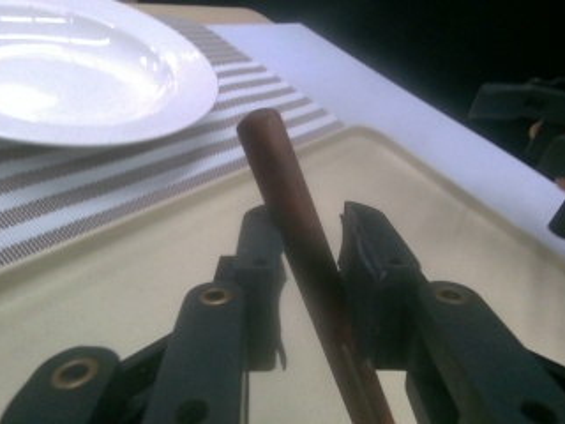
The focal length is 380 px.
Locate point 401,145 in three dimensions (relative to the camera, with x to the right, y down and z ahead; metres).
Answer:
(0.117, -0.065, 0.379)

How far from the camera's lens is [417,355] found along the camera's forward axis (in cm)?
7.3

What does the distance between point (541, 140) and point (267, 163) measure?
288mm

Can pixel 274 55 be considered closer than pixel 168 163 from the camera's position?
No

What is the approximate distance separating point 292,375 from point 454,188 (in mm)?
257

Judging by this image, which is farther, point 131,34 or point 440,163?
point 440,163

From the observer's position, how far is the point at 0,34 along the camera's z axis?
10.58 inches

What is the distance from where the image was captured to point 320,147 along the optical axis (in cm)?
33.2

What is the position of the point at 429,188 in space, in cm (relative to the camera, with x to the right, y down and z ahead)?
(13.8, -2.2, 36.2)

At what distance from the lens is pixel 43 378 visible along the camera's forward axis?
0.053m

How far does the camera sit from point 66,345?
0.499 feet

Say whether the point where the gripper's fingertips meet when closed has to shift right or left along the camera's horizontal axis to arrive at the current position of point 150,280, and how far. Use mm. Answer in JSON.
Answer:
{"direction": "left", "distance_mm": 72}

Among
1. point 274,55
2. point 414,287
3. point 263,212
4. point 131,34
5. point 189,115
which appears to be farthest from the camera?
point 274,55

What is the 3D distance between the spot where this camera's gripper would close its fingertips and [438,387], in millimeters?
56

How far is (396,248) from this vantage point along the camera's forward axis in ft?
0.266

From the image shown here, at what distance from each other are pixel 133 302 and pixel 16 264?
0.050 meters

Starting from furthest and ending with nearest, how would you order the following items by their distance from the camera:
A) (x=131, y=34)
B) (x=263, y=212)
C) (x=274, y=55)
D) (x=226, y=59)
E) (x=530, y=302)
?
(x=274, y=55) > (x=226, y=59) > (x=131, y=34) > (x=530, y=302) > (x=263, y=212)

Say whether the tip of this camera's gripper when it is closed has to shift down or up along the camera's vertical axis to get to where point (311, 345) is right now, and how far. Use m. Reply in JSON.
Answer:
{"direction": "down", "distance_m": 0.060}

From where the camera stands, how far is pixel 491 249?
31.9 centimetres

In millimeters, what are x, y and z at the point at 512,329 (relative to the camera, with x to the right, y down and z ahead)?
(154, 79, 258)

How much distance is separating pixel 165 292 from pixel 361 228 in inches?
5.00

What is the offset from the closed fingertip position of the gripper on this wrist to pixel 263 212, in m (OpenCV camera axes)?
(-0.012, -0.007, -0.016)

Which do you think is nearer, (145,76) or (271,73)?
(145,76)

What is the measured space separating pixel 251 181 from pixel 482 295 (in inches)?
7.20

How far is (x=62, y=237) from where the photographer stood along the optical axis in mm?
189

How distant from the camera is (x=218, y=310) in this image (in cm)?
6.4

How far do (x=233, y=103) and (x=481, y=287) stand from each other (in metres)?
0.253
